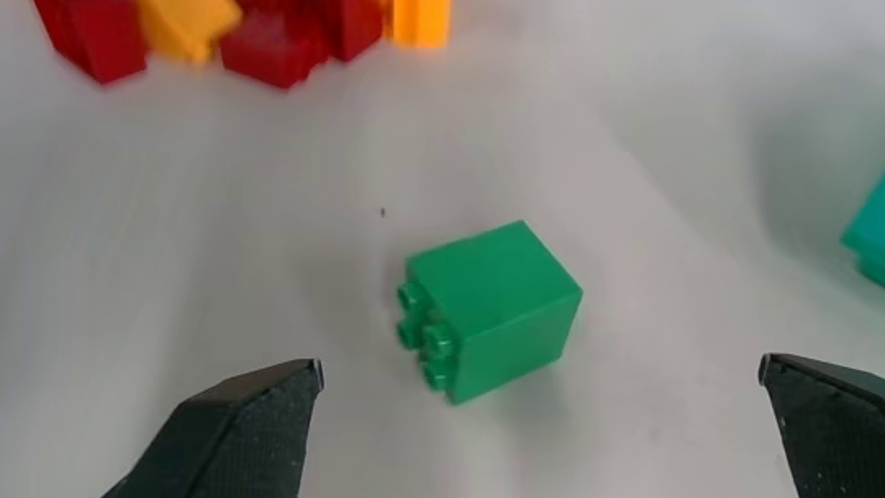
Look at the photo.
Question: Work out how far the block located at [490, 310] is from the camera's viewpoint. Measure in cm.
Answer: About 17.2 centimeters

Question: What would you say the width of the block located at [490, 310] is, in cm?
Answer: About 5.2 centimeters

